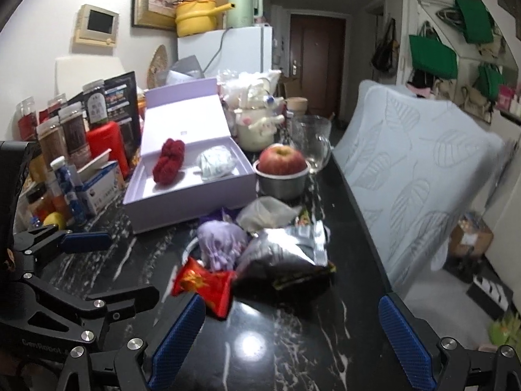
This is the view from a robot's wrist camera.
Of the lilac box at (183, 111) and the red apple at (278, 159), the one sitting further away is the lilac box.
The breadth of the red apple at (278, 159) is about 7.4 cm.
The Euclidean distance from the red apple at (278, 159) to the lilac box at (183, 111) measures 39.6 cm.
